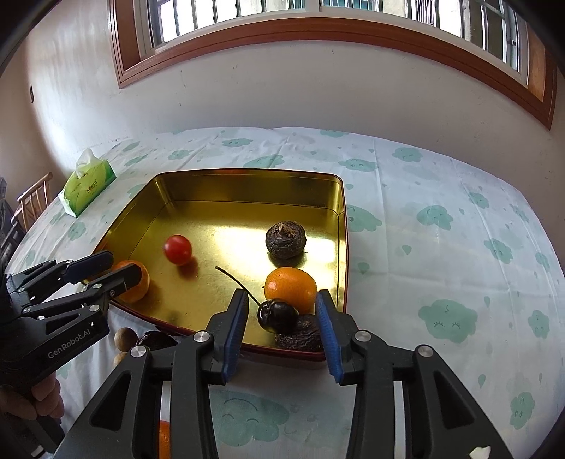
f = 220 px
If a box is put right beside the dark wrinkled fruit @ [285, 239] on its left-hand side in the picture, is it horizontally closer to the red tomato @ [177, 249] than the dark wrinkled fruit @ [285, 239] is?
yes
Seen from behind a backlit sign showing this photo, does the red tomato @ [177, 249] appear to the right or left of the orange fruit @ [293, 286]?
right
